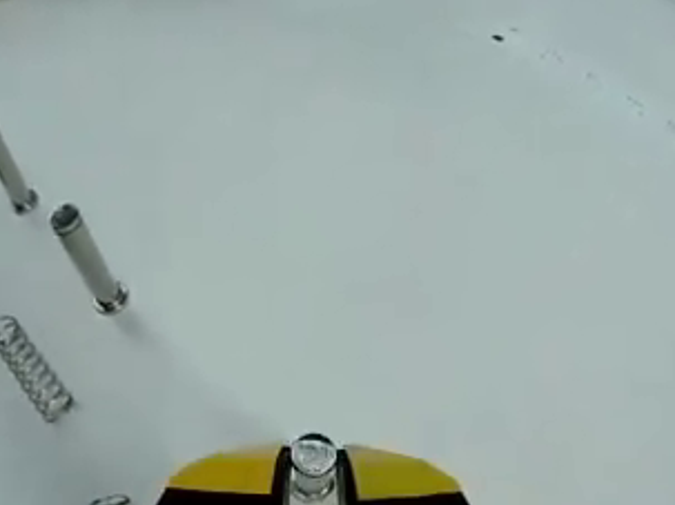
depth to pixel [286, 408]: 18 centimeters.
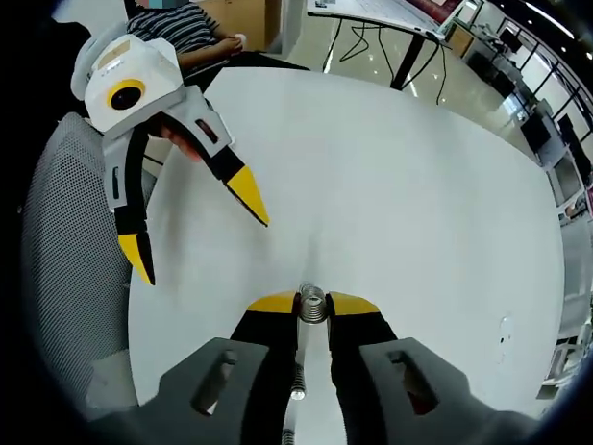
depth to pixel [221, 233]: 22 centimeters.
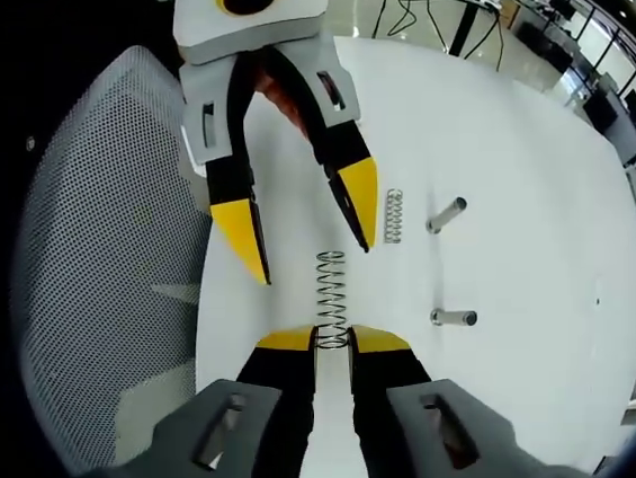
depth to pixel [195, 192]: 23 centimeters.
